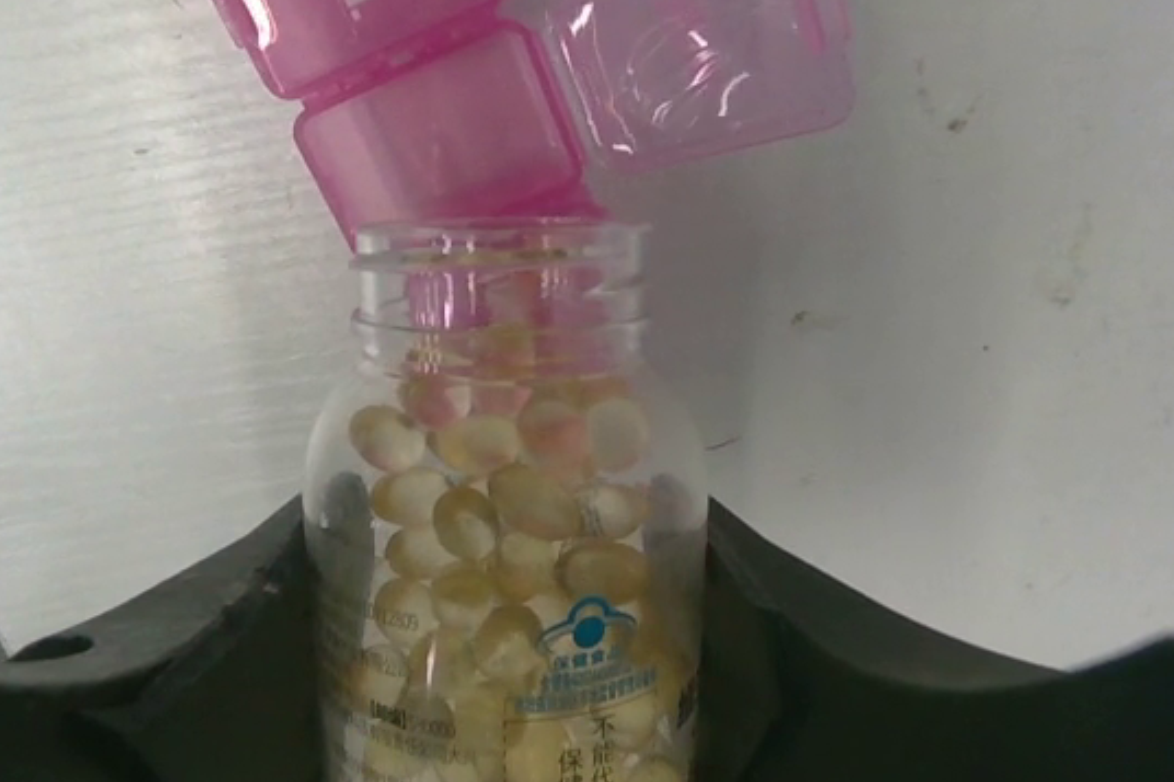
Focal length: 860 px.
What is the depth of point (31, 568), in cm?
18.4
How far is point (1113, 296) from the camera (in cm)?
16.1
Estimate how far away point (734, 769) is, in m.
0.096
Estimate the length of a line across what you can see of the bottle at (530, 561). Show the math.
Real size: about 4.7 cm
Opposite edges: (314, 561), (701, 561)
Apparent size = 701 - 314 = 387 px
